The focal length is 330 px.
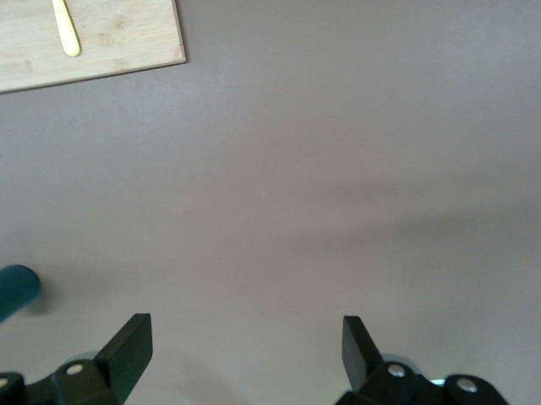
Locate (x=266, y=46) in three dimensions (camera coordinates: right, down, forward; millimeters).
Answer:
(-9, -235, 487)

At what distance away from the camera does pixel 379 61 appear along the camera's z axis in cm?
48.7

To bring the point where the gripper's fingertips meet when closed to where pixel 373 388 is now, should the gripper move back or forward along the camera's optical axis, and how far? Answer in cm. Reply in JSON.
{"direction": "back", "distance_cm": 6.7}

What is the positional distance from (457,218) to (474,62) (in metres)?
0.246

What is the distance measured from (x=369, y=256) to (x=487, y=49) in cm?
36.4

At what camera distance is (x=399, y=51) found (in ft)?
1.584

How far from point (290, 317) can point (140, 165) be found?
0.377 meters

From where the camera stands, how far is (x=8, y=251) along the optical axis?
0.585m

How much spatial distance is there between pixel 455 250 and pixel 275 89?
40.6 cm

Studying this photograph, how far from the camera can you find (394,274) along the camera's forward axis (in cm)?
57.6

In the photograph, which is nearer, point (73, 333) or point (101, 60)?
point (101, 60)

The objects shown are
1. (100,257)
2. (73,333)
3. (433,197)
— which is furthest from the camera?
(73,333)

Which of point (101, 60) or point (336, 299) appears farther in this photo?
point (336, 299)

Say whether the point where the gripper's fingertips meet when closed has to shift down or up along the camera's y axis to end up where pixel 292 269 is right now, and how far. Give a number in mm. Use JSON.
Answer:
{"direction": "down", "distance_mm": 57}

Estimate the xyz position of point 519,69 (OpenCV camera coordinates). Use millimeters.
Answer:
(369, -201, 484)

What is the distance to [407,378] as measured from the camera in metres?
0.100

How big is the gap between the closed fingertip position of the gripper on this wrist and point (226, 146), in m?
0.399

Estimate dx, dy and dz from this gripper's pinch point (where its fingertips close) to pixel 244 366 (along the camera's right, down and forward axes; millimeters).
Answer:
(-44, 259, 471)

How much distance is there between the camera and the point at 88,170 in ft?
1.783

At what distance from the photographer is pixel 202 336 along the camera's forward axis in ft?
2.032

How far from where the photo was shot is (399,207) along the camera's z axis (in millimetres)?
544

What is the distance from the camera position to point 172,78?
50.2cm

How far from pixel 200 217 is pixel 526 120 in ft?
1.774

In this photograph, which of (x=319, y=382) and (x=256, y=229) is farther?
(x=319, y=382)

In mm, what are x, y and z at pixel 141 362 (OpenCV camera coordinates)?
(-56, 68, 138)

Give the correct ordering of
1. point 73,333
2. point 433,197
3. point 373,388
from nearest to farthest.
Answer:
point 373,388 < point 433,197 < point 73,333

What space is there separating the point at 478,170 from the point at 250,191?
14.59 inches
